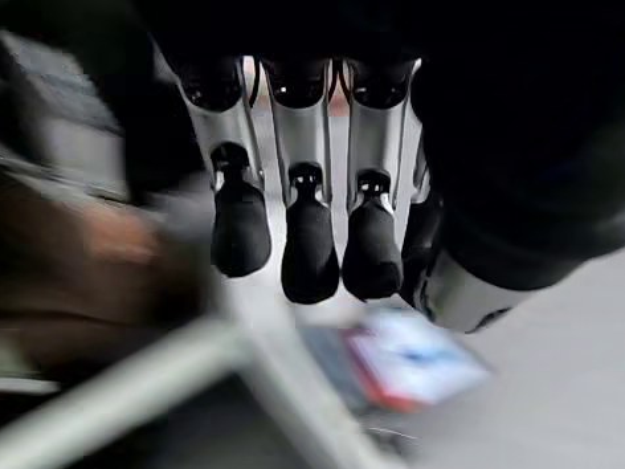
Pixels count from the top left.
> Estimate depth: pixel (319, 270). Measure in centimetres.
12.4
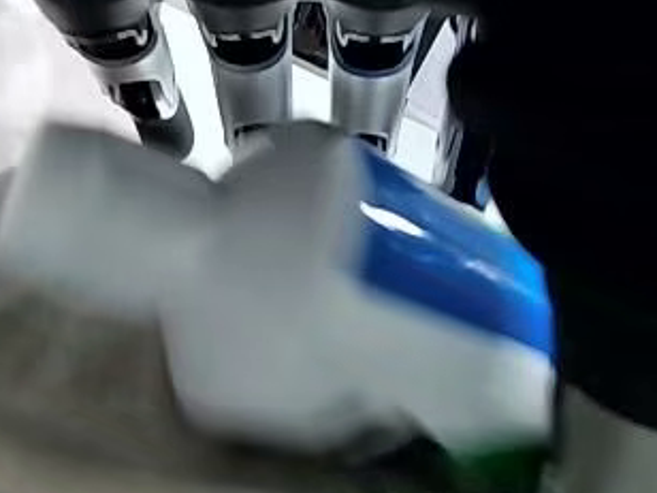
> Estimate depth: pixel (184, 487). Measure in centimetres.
13.2
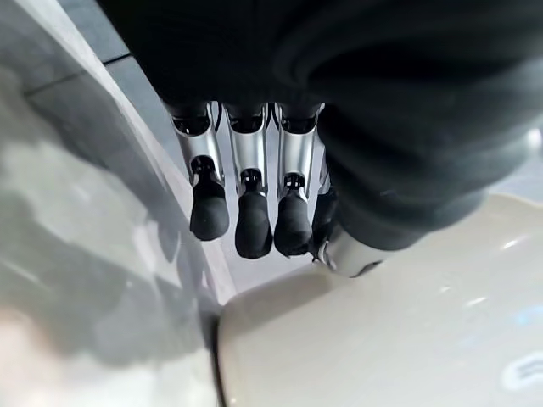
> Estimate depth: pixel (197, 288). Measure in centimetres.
14.3
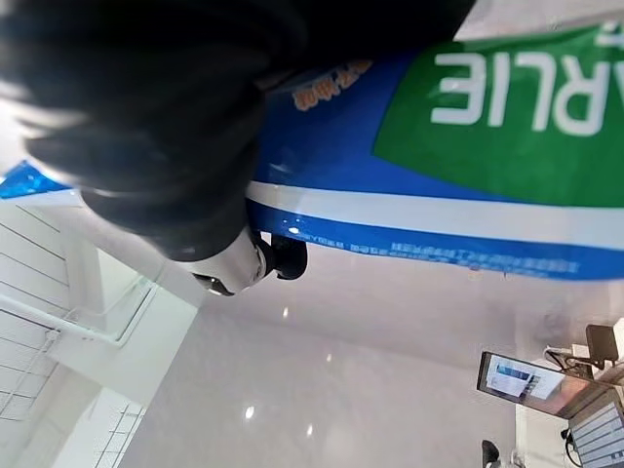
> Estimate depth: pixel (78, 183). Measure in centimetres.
7.2
